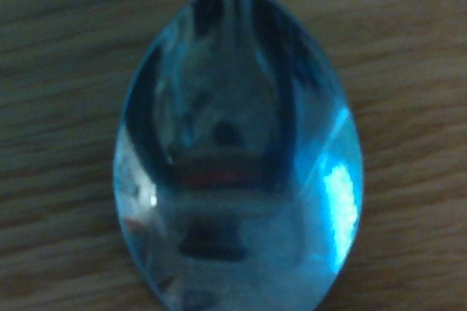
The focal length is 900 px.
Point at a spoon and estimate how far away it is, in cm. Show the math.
Position in the image: (237, 154)
Opposite edges: (119, 217), (358, 217)
Size in pixels = 358 - 119 = 239 px
True size ≈ 4.0 cm
Distance = focal length * true size / size in pixels = 900 * 4.0 / 239 = 15.1 cm
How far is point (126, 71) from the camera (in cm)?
17.1
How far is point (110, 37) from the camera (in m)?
0.173
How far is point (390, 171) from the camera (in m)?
0.165
